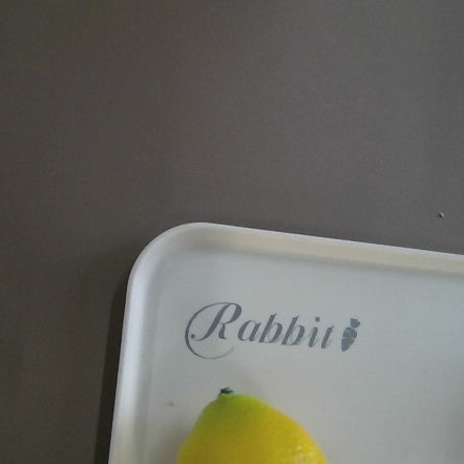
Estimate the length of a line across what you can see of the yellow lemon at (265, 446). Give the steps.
Real size ~ 5.1 cm
Edges: (183, 446), (317, 446)
Size in pixels = 317 - 183 = 134 px
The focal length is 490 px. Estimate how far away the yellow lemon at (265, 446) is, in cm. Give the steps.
Depth = focal length * real size / size in pixels = 490 * 5.1 / 134 = 18.6 cm
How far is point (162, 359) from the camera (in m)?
0.231
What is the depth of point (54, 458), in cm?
21.8
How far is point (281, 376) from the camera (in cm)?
23.9
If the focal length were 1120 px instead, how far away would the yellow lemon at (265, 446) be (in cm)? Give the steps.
Depth = focal length * real size / size in pixels = 1120 * 5.1 / 134 = 42.6 cm
